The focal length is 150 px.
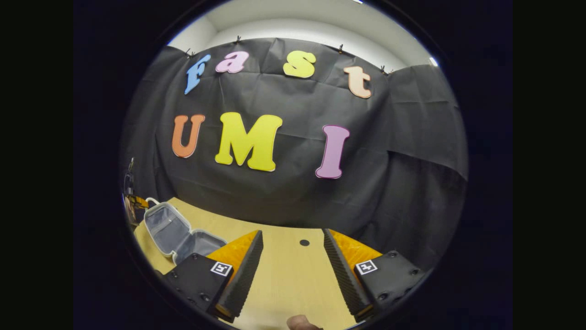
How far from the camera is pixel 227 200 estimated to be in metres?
0.757

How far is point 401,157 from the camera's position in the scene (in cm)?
77.8

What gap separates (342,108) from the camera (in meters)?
0.742

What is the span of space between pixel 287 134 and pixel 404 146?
769 millimetres

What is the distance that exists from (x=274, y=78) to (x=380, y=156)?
0.875 meters

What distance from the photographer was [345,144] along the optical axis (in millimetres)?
760

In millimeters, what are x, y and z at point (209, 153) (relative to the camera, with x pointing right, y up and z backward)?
(-486, 95, -717)

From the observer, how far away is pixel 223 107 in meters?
0.687

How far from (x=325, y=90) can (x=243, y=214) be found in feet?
3.179

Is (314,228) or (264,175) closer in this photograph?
(264,175)

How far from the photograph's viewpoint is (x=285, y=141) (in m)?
0.730

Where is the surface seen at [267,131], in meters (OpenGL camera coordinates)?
(-0.138, 0.212, -0.705)

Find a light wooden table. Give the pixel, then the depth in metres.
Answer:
[284, 275], 0.422 metres

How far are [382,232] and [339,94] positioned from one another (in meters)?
1.090

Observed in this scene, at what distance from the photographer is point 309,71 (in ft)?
2.291

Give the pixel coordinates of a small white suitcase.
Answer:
(176, 233)

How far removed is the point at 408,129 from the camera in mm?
710
